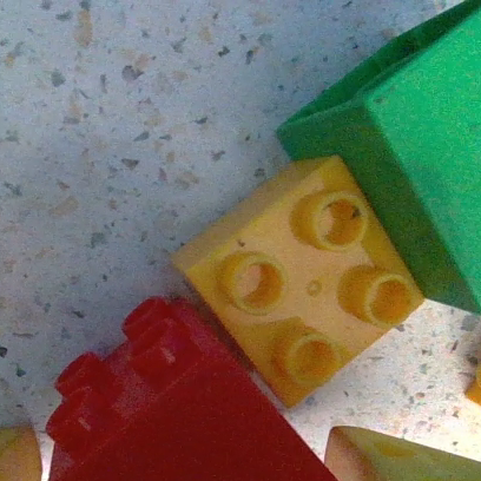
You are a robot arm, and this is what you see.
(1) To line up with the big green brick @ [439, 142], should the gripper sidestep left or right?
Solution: Right
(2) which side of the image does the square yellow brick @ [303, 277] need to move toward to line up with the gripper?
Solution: Left
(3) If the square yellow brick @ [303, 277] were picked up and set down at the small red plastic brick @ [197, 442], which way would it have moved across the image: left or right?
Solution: Left
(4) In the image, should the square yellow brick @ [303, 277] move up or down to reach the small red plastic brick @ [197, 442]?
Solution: Down
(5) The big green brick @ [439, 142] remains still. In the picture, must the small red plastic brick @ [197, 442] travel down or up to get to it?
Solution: Up
